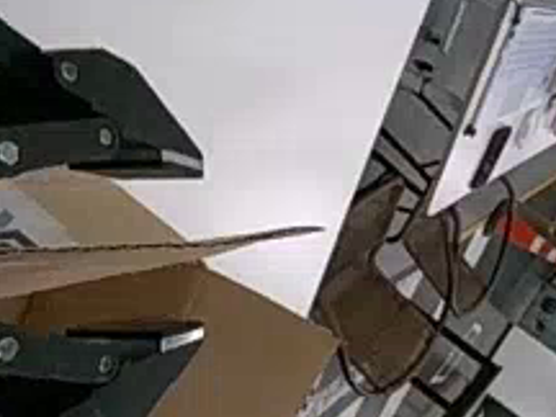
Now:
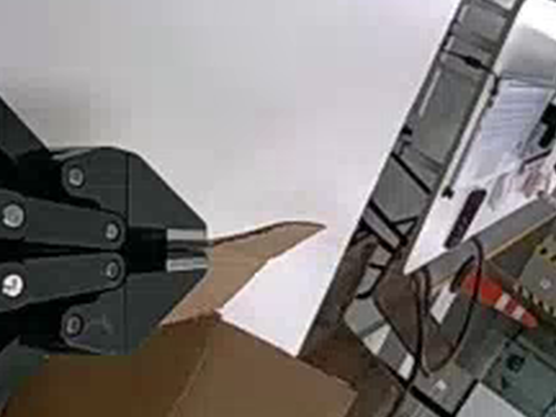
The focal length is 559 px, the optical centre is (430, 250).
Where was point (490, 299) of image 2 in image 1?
[524, 242]
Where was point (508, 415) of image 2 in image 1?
[543, 356]
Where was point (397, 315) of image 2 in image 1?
[426, 258]
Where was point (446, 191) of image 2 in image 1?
[468, 129]
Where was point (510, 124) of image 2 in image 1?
[536, 57]
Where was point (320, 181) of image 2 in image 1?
[323, 116]
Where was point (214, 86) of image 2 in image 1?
[194, 13]
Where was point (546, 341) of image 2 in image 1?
out of view
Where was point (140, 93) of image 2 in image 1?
[111, 22]
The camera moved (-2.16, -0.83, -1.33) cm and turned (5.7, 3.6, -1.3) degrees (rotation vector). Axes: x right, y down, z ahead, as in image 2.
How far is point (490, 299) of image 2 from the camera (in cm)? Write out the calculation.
Same point in image 1: (524, 242)
Lens distortion: small
With the camera's turn undone = (524, 242) rotated by (-5.7, -3.6, 1.3) degrees = (488, 299)
Disparity in x = 488 − 490 = -2 px, too small to triangulate
Depth ≈ 501.4 cm
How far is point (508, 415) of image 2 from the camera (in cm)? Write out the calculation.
Same point in image 1: (543, 356)
Lens distortion: small
With the camera's turn undone = (543, 356) rotated by (-5.7, -3.6, 1.3) degrees = (506, 416)
Disparity in x = 506 − 508 = -2 px, too small to triangulate
Depth ≈ 1088.3 cm
